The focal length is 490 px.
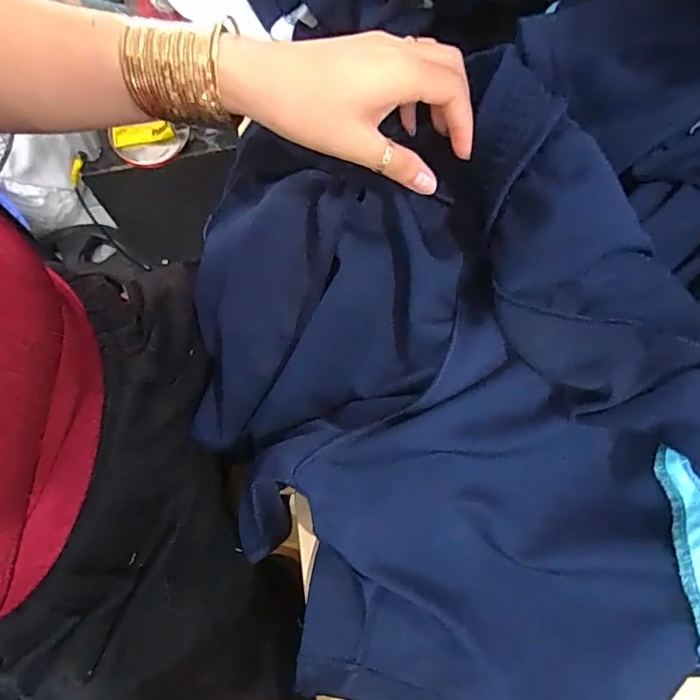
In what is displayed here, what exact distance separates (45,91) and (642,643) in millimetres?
508

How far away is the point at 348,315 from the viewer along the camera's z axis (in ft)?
1.193

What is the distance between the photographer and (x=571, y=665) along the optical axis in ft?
1.062

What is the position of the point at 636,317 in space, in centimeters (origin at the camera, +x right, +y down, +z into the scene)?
(16.5, -1.7, 29.0)

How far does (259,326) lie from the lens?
0.395 meters

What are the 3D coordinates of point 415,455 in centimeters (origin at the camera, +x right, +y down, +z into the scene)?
(4.6, 7.5, 34.0)

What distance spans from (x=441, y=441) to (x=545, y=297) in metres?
0.112

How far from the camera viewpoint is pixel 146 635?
0.391 metres

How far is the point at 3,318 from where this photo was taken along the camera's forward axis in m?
0.206

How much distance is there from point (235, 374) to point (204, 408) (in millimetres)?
49

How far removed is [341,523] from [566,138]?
28.3cm

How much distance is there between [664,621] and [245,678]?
0.326 meters

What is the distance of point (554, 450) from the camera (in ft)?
1.084

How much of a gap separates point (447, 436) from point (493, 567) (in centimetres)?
10.6

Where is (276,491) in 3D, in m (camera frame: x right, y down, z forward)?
(-0.060, 0.115, 0.388)

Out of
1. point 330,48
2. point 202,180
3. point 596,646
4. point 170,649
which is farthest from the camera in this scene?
point 202,180

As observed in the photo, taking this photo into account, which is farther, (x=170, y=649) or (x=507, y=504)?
(x=170, y=649)

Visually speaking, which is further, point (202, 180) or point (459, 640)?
point (202, 180)

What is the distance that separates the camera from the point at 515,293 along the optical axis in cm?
30.2

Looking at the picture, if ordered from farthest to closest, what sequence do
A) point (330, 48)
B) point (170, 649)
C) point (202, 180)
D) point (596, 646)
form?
point (202, 180), point (170, 649), point (596, 646), point (330, 48)

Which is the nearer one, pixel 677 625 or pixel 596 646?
pixel 677 625

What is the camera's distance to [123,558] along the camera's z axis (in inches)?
15.48

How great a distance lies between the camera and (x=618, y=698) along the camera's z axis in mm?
312
